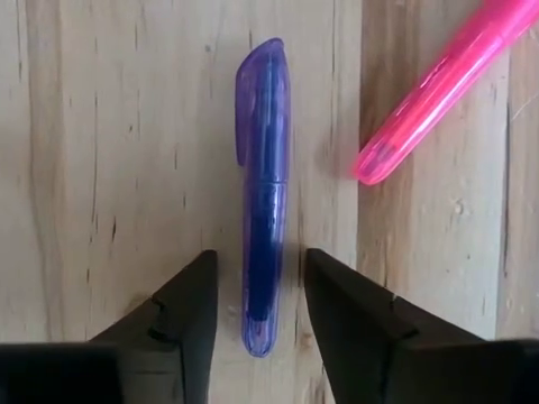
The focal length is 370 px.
three-part fingertip move to the pink highlighter @ <504, 17> ... Right 0.049 m; up 0.066 m; back 0.008 m
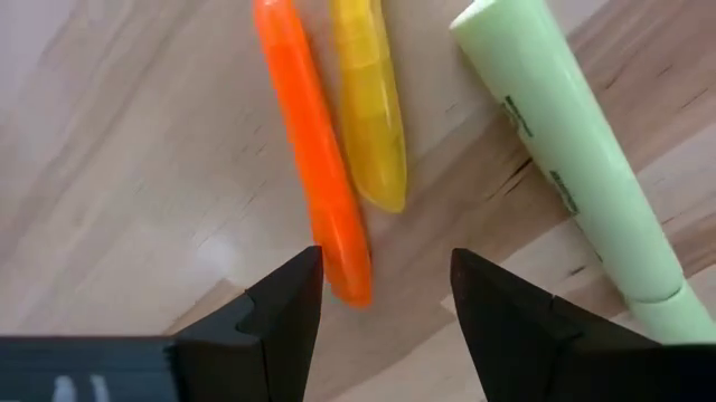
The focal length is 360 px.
three-part fingertip move to the yellow marker @ <371, 124> ... Left 0.007 m; up 0.043 m; back 0.003 m
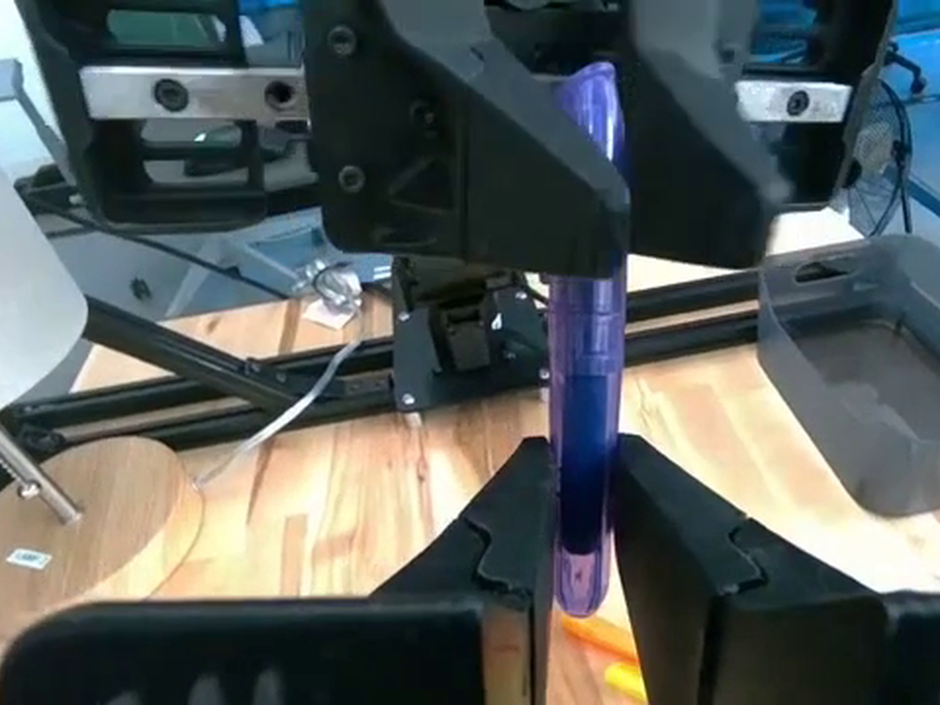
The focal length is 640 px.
three-part fingertip move to the purple marker @ <586, 300> ... Left 0.002 m; up 0.031 m; back 0.008 m
